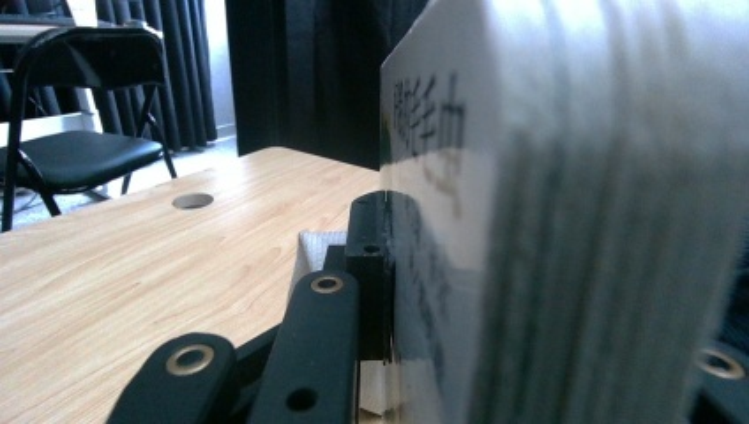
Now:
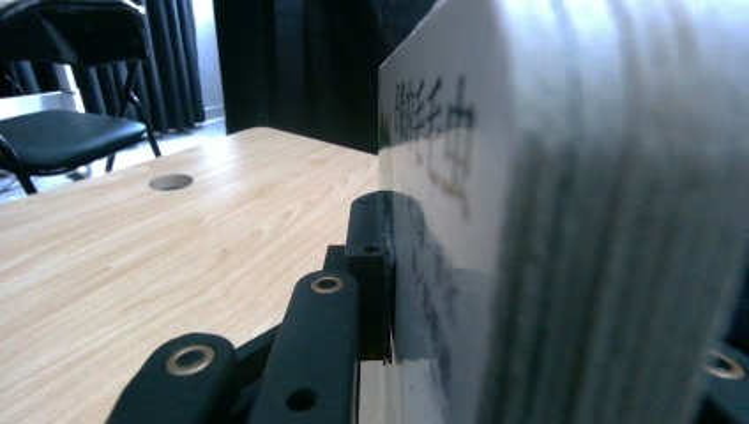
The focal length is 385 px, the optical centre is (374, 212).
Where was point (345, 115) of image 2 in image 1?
[354, 133]
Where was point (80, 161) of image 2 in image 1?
[99, 180]
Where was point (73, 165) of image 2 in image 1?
[93, 184]
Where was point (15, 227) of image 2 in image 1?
[50, 244]
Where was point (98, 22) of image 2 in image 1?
[120, 48]
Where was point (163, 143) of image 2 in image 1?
[177, 162]
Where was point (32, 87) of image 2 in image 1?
[54, 109]
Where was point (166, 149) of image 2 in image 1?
[181, 167]
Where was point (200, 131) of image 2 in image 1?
[212, 149]
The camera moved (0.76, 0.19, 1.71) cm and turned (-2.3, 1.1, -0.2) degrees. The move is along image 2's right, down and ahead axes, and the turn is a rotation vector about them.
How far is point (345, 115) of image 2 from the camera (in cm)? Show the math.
Match in image 1: (354, 133)
Lens distortion: small
With the camera's turn undone = (354, 133) rotated by (2.3, -1.1, 0.2) degrees = (347, 117)
Parallax in x = 347 − 345 = 2 px, too small to triangulate
Depth ≈ 154.1 cm
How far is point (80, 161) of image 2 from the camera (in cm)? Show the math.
Match in image 1: (99, 180)
Lens distortion: small
With the camera's turn undone = (99, 180) rotated by (2.3, -1.1, 0.2) degrees = (87, 163)
Parallax in x = 87 − 80 = 7 px, too small to triangulate
Depth ≈ 97.7 cm
